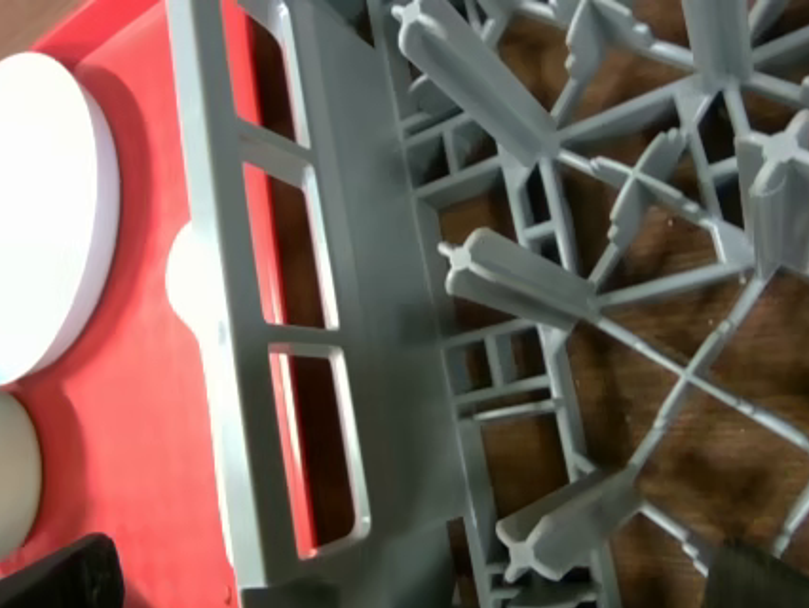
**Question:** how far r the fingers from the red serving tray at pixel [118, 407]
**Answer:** 258 millimetres

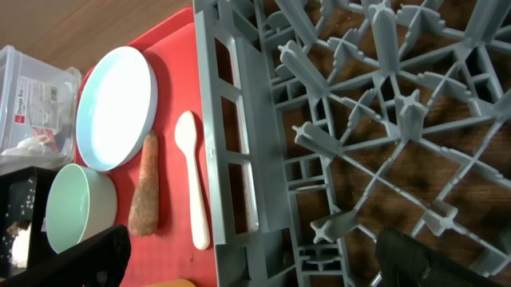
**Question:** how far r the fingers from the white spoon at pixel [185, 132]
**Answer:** 226 millimetres

